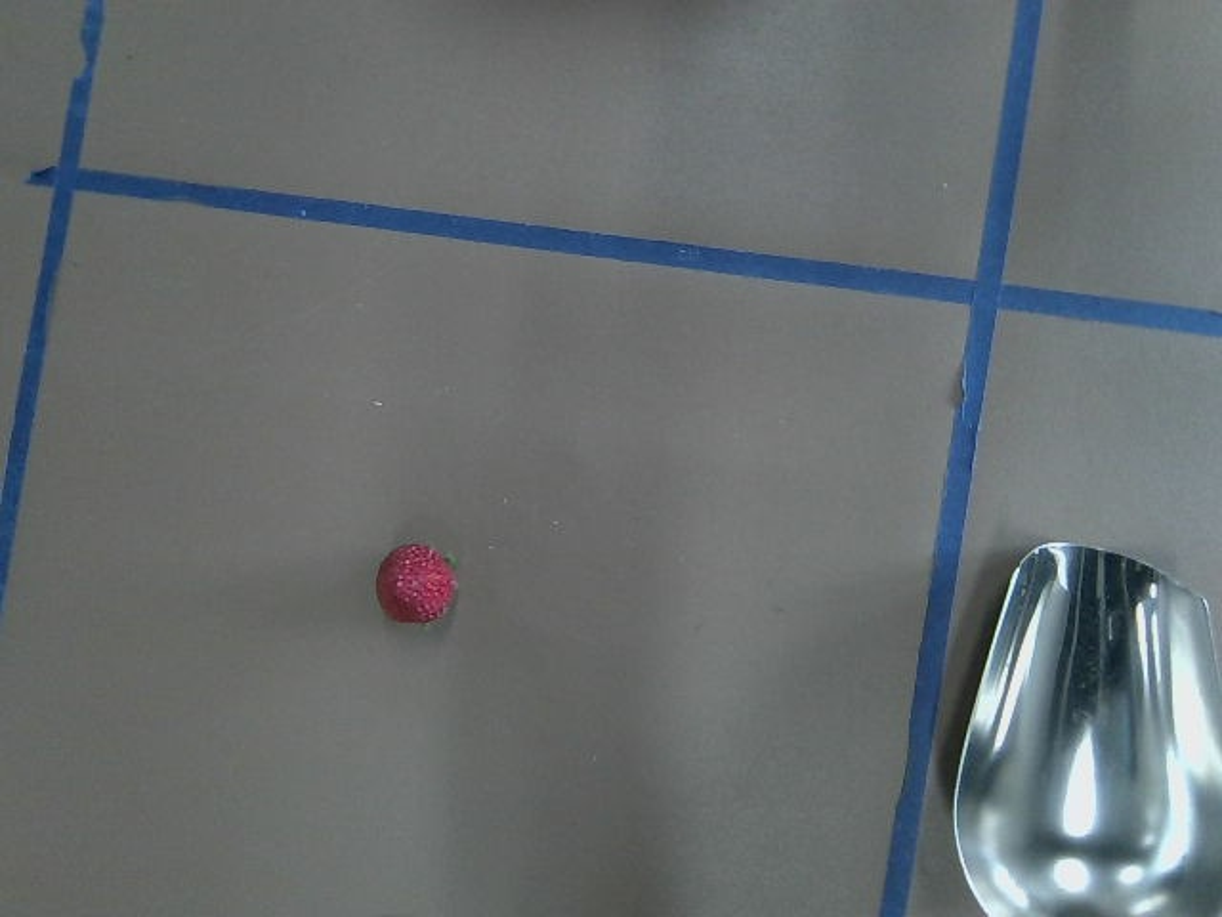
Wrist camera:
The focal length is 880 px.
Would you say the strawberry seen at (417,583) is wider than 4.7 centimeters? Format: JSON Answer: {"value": false}
